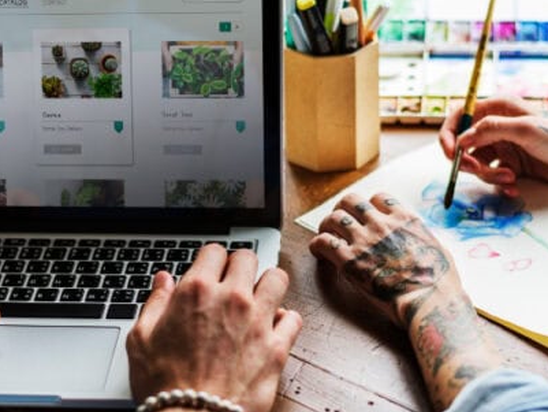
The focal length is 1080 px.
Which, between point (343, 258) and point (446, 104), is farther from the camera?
point (446, 104)

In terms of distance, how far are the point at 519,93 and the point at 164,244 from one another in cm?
48

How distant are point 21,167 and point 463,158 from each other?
456 millimetres

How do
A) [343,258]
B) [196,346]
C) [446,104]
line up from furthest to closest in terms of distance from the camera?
[446,104]
[343,258]
[196,346]

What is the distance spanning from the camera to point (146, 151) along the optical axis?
3.43ft

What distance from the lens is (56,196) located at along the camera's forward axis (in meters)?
1.06

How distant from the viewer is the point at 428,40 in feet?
4.31

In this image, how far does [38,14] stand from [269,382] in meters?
0.43

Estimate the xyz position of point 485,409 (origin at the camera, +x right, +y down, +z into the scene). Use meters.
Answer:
(0.16, 0.15, 0.79)

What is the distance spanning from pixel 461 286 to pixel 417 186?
206 millimetres

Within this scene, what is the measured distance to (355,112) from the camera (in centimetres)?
115

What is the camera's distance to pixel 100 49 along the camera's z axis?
1034mm

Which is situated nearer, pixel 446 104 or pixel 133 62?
pixel 133 62

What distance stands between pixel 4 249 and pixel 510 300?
18.7 inches

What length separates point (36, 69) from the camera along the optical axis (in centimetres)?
104

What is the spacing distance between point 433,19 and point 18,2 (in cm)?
53

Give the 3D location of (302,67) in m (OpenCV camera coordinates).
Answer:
(0.03, -0.15, 1.13)

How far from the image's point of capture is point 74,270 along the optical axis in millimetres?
1000

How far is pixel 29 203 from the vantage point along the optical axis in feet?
3.47

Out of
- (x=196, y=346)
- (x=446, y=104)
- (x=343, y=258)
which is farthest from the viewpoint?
(x=446, y=104)

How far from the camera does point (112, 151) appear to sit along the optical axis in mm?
1047

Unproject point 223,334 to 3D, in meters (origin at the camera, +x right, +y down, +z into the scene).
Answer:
(-0.04, 0.10, 0.86)
